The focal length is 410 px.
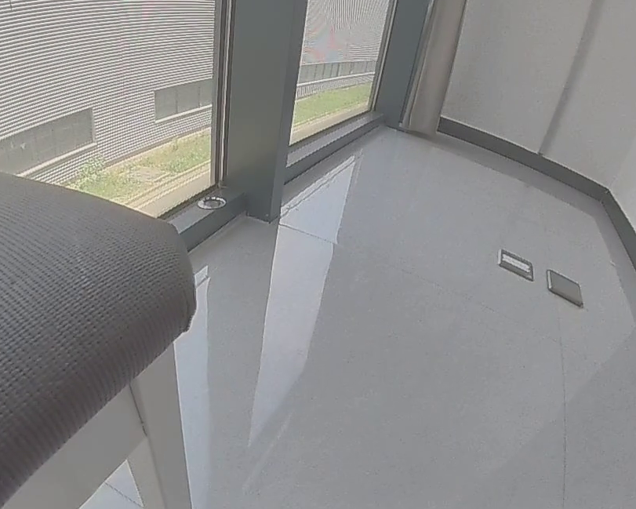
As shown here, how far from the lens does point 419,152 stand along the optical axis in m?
2.07

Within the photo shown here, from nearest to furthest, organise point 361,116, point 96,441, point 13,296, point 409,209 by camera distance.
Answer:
point 13,296
point 96,441
point 409,209
point 361,116

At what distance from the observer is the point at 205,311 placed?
78.0 centimetres

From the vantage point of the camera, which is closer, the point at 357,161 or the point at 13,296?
the point at 13,296

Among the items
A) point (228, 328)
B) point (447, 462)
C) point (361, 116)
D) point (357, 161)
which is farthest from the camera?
point (361, 116)

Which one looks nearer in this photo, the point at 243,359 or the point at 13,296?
the point at 13,296

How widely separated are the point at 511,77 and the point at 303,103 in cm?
148.4

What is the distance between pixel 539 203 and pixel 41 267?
6.912ft

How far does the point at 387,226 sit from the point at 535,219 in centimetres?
79.5

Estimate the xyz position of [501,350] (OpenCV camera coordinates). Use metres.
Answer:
(0.411, 0.190, 0.862)

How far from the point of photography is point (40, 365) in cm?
8.2

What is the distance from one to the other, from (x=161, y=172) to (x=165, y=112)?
0.445ft

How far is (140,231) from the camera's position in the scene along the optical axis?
13.6 centimetres

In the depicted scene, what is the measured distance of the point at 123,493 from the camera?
431 mm

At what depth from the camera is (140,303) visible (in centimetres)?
11.0

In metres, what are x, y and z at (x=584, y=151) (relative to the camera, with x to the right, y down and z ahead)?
(1.568, -0.693, 2.307)

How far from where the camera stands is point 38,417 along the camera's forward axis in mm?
76

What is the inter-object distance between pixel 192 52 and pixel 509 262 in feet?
3.38

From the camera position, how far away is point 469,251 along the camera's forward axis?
1.24m

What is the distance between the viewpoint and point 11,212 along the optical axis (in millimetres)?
129

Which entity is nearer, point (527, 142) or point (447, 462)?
point (447, 462)

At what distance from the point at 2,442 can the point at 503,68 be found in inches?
108.16

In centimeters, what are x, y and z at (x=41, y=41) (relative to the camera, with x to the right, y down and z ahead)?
(-39.3, -35.8, 53.5)
